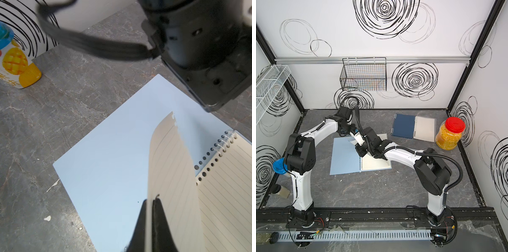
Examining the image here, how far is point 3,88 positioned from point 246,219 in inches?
21.40

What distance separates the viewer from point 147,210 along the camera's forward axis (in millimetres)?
80

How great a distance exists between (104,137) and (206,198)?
0.19 m

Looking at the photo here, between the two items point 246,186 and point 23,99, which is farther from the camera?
point 23,99

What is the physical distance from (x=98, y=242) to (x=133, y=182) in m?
0.09

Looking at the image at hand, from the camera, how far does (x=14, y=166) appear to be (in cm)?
29.5

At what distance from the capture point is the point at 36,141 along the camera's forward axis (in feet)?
1.00

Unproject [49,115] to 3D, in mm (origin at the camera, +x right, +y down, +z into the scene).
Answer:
(-152, -20, 325)

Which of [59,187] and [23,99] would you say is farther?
[23,99]

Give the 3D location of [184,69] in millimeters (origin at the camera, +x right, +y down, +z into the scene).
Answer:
(49, -44, 111)

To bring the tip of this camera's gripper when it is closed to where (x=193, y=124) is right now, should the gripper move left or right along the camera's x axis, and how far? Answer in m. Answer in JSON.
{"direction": "right", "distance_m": 0.102}

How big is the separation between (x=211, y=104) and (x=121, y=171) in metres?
0.18

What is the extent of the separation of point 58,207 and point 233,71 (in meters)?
0.28

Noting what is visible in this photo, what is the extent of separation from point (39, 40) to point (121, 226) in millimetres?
509

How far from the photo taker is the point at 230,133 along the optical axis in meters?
0.21

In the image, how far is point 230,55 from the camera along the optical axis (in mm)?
92

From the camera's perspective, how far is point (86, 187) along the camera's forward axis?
0.24 meters

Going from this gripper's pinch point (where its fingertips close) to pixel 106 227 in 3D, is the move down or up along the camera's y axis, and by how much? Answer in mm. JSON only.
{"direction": "down", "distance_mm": 84}

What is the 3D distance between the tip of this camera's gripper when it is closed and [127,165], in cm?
14.4

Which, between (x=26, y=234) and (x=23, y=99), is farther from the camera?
(x=23, y=99)

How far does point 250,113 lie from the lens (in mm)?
211

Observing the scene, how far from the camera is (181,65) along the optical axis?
4.25 inches

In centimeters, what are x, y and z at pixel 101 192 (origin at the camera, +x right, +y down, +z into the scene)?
(-3.6, 9.7, 23.2)

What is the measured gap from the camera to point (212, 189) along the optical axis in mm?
186

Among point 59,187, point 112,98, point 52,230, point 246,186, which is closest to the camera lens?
point 246,186

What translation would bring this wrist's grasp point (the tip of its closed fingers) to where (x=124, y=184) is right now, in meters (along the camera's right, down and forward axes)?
(-0.018, 0.035, 0.133)

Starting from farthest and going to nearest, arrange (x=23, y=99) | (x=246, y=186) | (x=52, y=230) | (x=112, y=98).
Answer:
(x=23, y=99)
(x=112, y=98)
(x=52, y=230)
(x=246, y=186)
